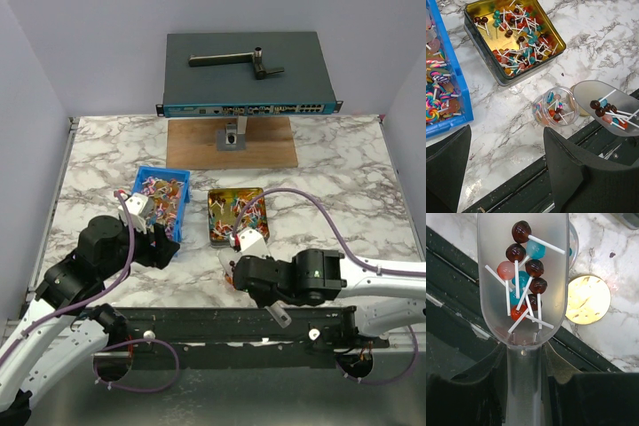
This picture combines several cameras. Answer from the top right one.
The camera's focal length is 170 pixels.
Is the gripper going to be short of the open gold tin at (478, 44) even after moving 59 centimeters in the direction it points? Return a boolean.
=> false
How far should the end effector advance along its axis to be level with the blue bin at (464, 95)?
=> 9 centimeters
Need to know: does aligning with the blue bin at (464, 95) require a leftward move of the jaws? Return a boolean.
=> true
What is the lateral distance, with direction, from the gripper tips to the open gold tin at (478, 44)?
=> left by 7 centimeters
